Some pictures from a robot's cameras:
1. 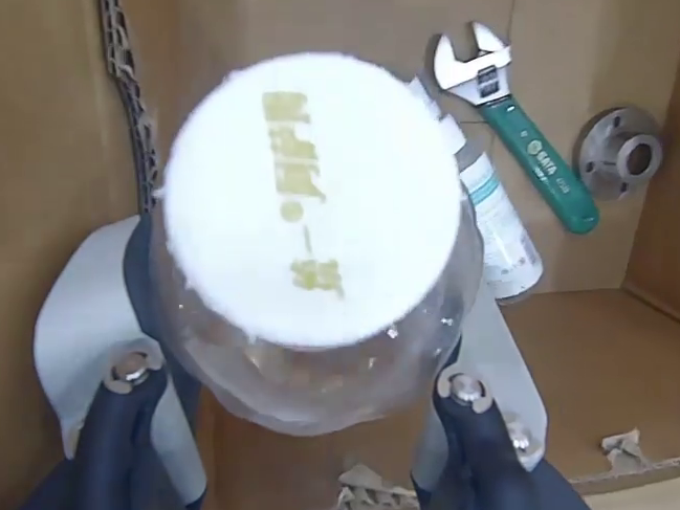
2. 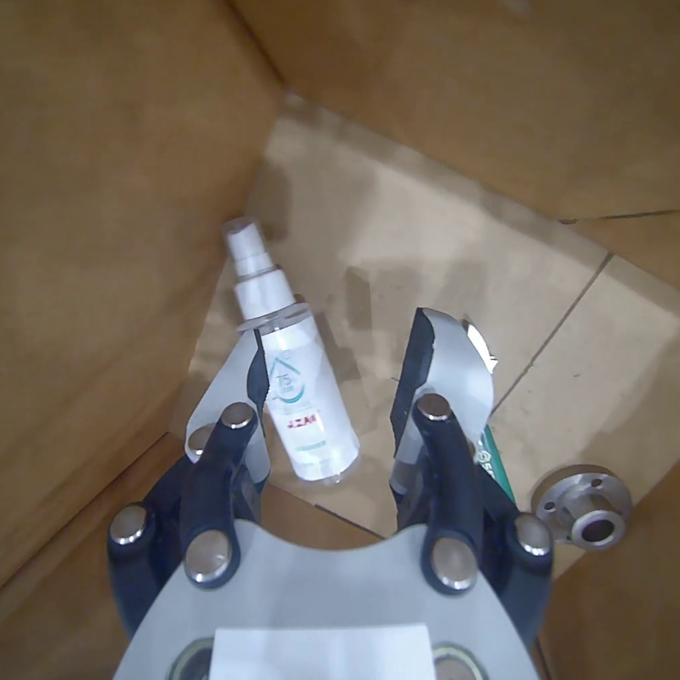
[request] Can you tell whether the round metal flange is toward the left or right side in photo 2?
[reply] right
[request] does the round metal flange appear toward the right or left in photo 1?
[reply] right
